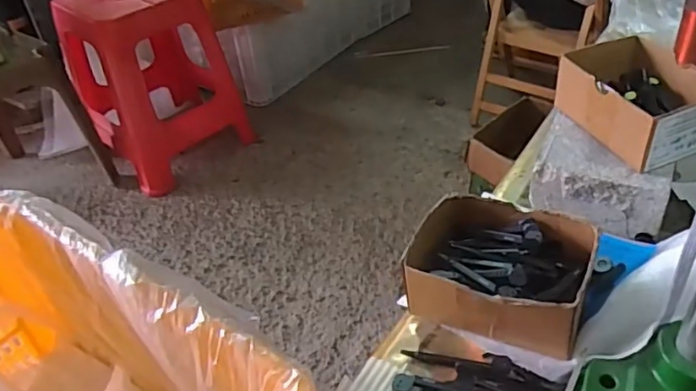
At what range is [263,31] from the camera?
5.804 ft

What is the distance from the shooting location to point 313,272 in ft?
4.463

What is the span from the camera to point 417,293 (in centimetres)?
54.5

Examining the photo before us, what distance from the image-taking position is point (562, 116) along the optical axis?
66.6cm

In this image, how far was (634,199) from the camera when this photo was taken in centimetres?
57.5

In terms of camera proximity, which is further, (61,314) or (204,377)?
(61,314)

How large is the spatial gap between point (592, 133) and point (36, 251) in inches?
25.69

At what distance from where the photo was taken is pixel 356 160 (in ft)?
5.336

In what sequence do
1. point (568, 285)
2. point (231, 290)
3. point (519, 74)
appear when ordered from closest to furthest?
point (568, 285) < point (231, 290) < point (519, 74)

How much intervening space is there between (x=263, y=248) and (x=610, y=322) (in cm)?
103.4

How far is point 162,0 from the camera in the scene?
1.487m

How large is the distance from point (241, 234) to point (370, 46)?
107.8 cm

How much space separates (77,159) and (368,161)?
0.885m

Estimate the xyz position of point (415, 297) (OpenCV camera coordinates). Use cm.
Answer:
(6.5, 9.7, 54.9)

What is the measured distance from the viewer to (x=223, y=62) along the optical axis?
164.1 centimetres

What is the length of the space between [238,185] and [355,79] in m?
0.673

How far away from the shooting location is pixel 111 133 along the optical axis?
1635mm

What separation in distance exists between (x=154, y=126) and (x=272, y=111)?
0.438 m

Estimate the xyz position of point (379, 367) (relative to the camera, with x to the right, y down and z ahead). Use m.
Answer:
(0.030, 0.155, 0.528)

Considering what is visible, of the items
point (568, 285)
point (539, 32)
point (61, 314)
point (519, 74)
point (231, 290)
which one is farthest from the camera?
point (519, 74)

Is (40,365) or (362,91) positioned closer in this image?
(40,365)

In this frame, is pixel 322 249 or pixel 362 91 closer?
pixel 322 249

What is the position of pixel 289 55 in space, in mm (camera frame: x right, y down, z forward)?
(-190, -463, 1905)
